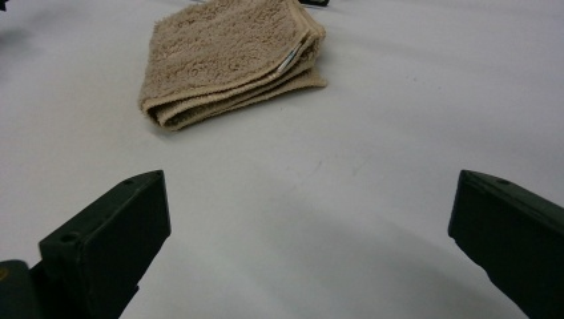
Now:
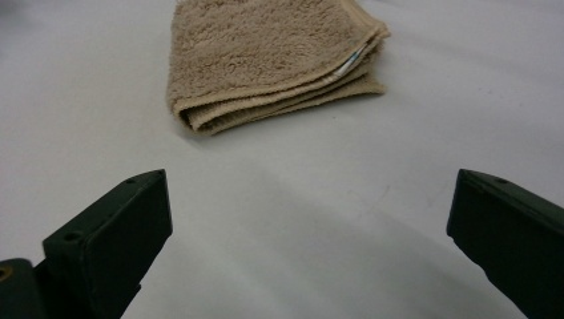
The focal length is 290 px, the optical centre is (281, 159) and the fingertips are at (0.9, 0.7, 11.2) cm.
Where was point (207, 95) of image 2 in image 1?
[171, 95]
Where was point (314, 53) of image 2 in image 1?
[265, 56]
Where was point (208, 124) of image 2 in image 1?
[173, 120]
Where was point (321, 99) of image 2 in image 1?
[269, 94]
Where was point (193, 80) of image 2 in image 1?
[161, 84]
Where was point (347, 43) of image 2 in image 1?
[289, 44]
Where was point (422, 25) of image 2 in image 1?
[362, 28]
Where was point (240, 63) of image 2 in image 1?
[201, 68]
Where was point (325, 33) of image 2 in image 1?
[275, 39]
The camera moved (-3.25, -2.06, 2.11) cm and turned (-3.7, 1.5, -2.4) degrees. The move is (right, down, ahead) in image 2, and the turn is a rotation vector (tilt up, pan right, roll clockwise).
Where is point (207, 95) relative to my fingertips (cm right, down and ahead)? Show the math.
Same point in image 1: (171, 95)
Lens distortion: small
Without the rotation = (171, 95) rotated by (3.7, -1.5, 2.4) degrees = (164, 69)
Disparity in x = 164 − 207 = -43 px
Pixels from centre = 164 − 281 = -117 px
Depth = (focal length × move right − pixels from centre × move ahead) ÷ disparity = (290 × (-3.25) − (-117) × 2.11) ÷ (-43) = (-942.5 − (-246.87)) ÷ (-43) = -695.63 ÷ (-43) = 16.2 cm
Right of the camera = (x − centre x) × depth ÷ focal length = (207 − 281) × 16.2 ÷ 290 = -4.1 cm
Down from the camera = (y − centre y) × depth ÷ focal length = (95 − 159) × 16.2 ÷ 290 = -3.6 cm
From the fingertips = (right, down, depth) − fingertips = (-4.1, -3.6, 16.2) − (0.9, 0.7, 11.2) = (-5.0, -4.3, 5.0) cm
Between the fingers? no
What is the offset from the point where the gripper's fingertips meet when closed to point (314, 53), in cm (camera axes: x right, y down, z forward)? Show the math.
Same point in image 1: (265, 56)
Lens distortion: small
Without the rotation = (265, 56) rotated by (3.7, -1.5, 2.4) degrees = (262, 33)
Disparity in x = 262 − 314 = -52 px
Pixels from centre = 262 − 281 = -19 px
Depth = (focal length × move right − pixels from centre × move ahead) ÷ disparity = (290 × (-3.25) − (-19) × 2.11) ÷ (-52) = (-942.5 − (-40.09)) ÷ (-52) = -902.41 ÷ (-52) = 17.4 cm
Right of the camera = (x − centre x) × depth ÷ focal length = (314 − 281) × 17.4 ÷ 290 = 2.0 cm
Down from the camera = (y − centre y) × depth ÷ focal length = (53 − 159) × 17.4 ÷ 290 = -6.4 cm
From the fingertips = (right, down, depth) − fingertips = (2.0, -6.4, 17.4) − (0.9, 0.7, 11.2) = (1.1, -7.1, 6.2) cm
Between the fingers? no
